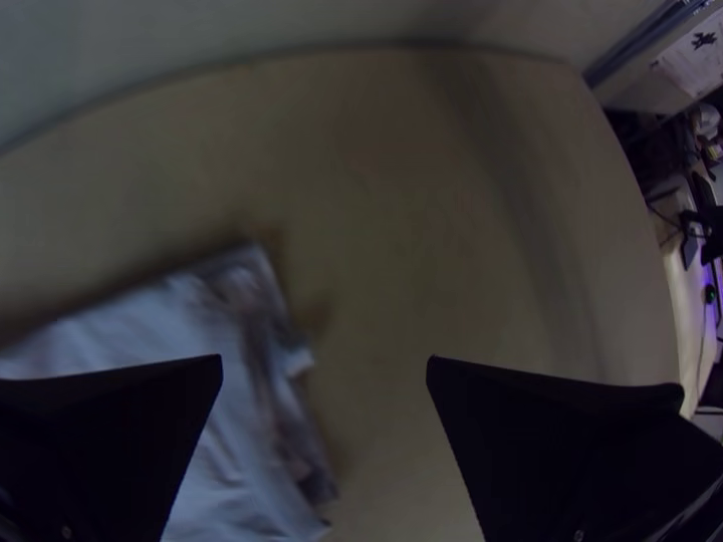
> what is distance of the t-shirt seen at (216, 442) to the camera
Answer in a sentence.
It's about 19.1 cm away.
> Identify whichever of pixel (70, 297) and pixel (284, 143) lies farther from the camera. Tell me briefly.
pixel (284, 143)
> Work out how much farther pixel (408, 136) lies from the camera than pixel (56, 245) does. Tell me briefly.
Roughly 12.2 cm farther from the camera.
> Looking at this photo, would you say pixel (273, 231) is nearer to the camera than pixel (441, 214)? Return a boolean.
true
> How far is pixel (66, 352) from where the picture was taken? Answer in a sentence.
It's roughly 17.1 cm from the lens.
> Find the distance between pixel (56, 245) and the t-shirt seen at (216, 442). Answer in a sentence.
It comes to 20.1 cm.
